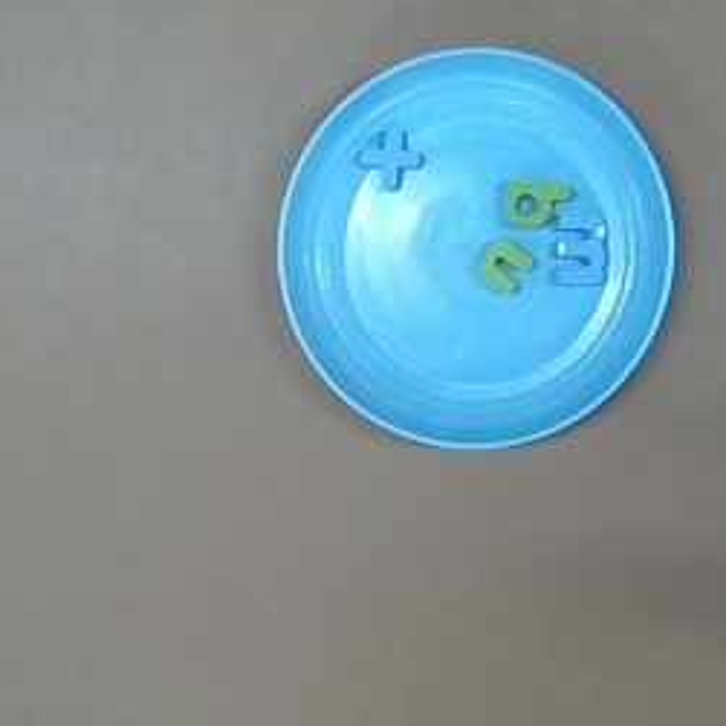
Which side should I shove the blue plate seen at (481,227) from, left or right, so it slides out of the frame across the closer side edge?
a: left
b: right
a
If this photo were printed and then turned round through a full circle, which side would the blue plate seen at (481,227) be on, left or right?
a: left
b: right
b
